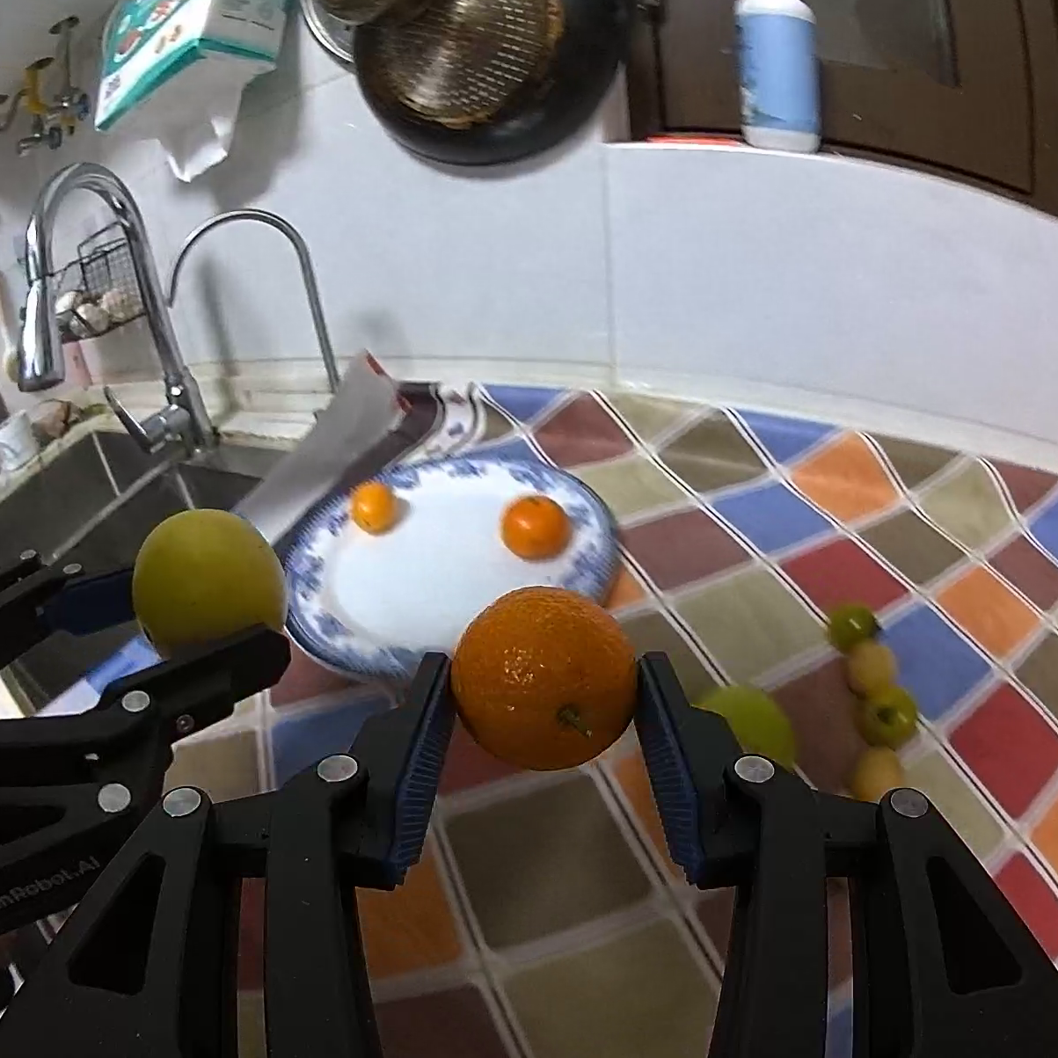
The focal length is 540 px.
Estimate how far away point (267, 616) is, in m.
0.140
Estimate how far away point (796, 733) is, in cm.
22.1
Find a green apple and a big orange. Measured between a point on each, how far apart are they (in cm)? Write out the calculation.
Green apple: at (752, 720), depth ≈ 18.5 cm
Big orange: at (543, 678), depth ≈ 10.1 cm
Difference in the image plane ≈ 9.1 cm
Depth difference = 18.5 − 10.1 = 8.4 cm
Straight-line distance = √(difference in the image plane² + depth difference²) = √(9.1² + 8.4²) = 12.4 cm
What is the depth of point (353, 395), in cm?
44.0
